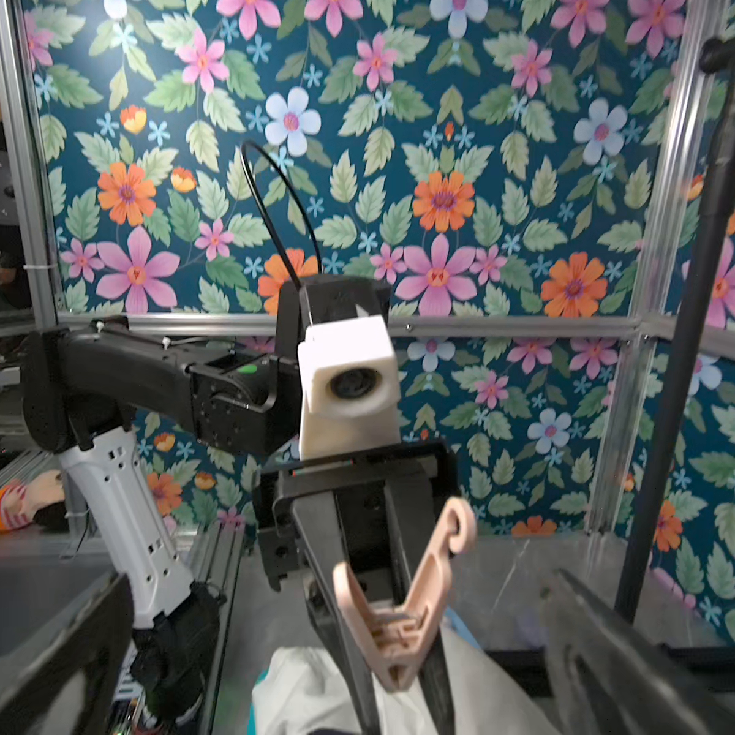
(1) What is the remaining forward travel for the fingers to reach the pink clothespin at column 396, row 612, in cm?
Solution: 2.0
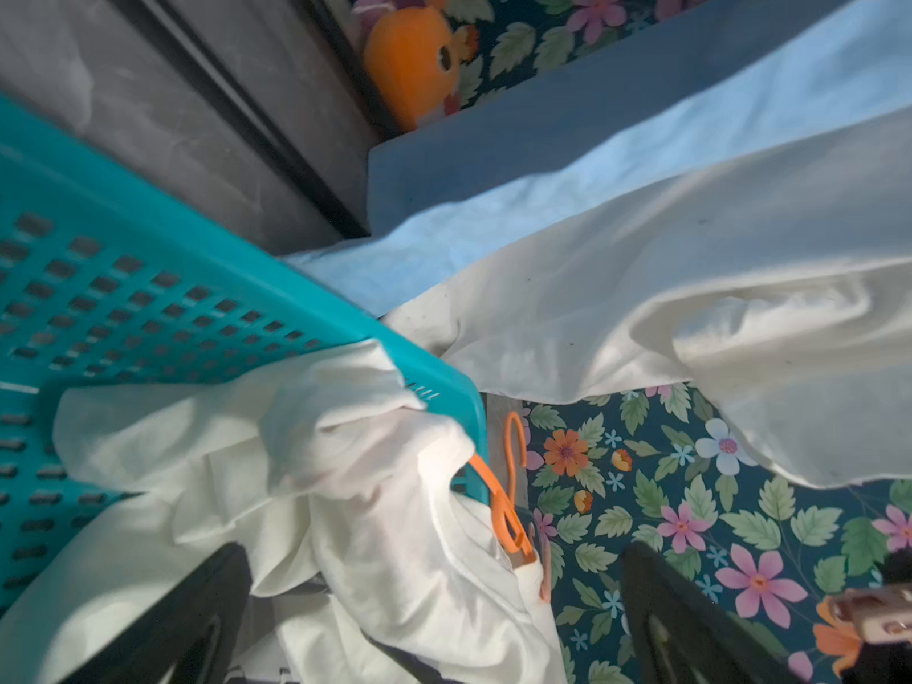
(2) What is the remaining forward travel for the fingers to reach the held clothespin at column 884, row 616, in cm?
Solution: 7.9
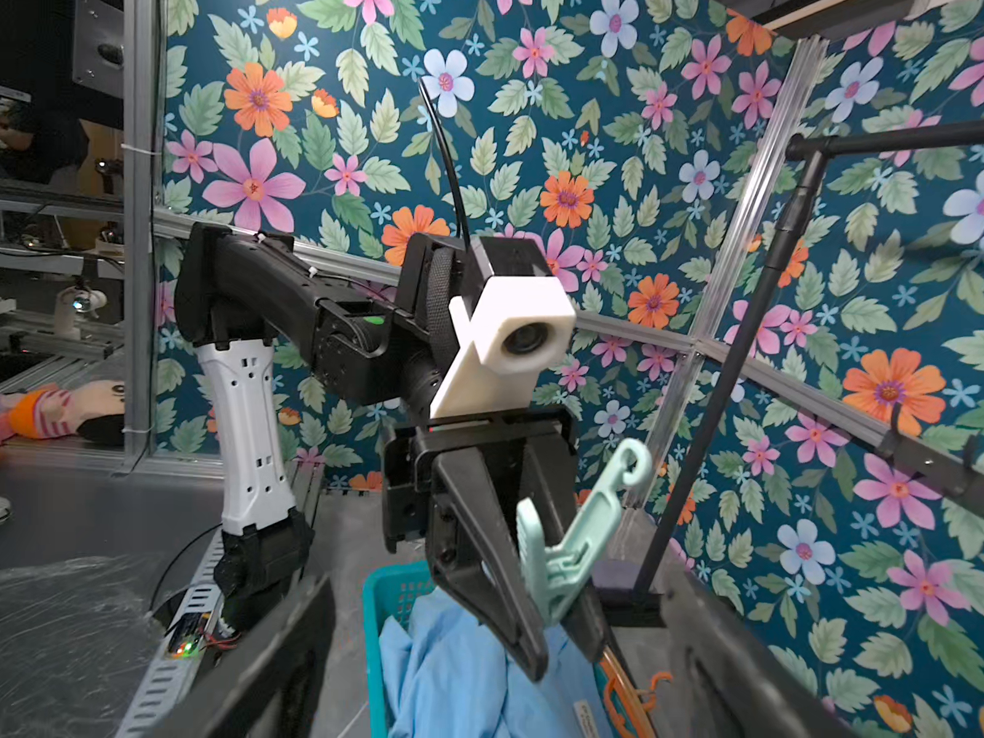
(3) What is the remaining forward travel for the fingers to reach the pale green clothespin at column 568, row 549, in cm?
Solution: 4.0
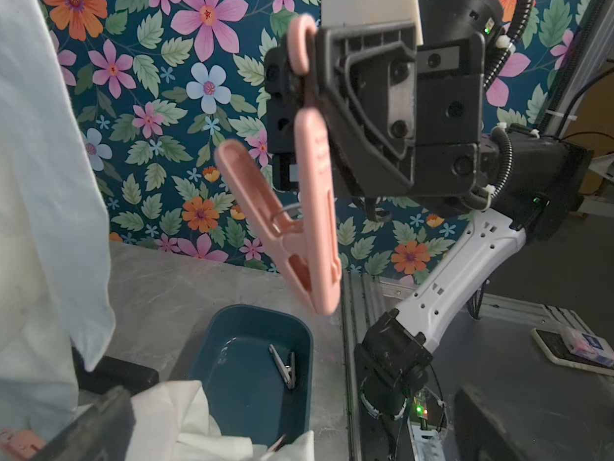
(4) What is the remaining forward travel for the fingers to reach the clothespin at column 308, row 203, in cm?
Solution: 1.7
